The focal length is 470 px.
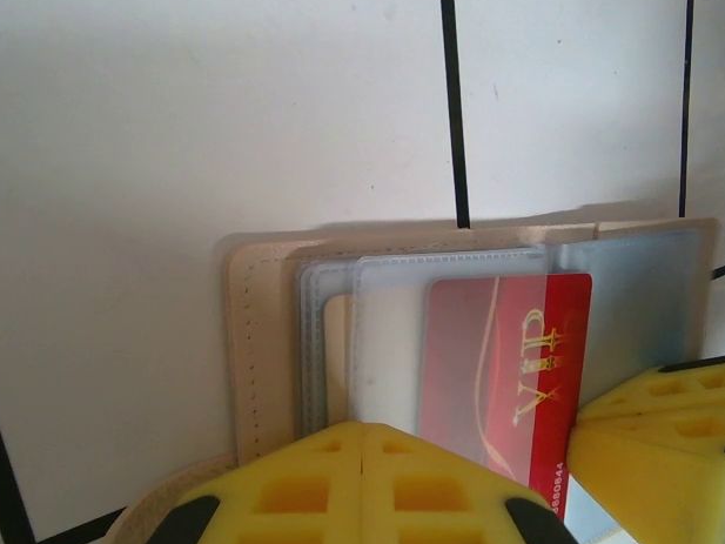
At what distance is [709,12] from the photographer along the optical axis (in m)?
0.154

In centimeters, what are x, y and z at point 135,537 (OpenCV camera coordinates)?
(-4.1, 4.8, 8.2)

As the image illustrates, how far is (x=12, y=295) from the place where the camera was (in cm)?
6.9

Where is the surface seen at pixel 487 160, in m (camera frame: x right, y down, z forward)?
(0.030, -0.027, 0.114)

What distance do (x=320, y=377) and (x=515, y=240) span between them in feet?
0.202

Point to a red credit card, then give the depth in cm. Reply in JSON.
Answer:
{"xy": [498, 356], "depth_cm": 11.4}

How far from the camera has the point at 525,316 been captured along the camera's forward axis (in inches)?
4.57

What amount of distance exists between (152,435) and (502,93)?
0.107 m

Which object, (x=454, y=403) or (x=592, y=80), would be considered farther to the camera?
(x=592, y=80)

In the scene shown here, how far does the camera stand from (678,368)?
146mm

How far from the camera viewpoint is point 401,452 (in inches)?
3.10

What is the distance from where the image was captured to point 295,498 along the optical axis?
0.237 ft

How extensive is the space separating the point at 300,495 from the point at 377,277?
1.65 inches

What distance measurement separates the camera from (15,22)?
6.6cm

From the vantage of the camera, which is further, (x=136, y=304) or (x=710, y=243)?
(x=710, y=243)

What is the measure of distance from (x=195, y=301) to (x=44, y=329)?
23 millimetres

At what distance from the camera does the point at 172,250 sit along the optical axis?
80 mm
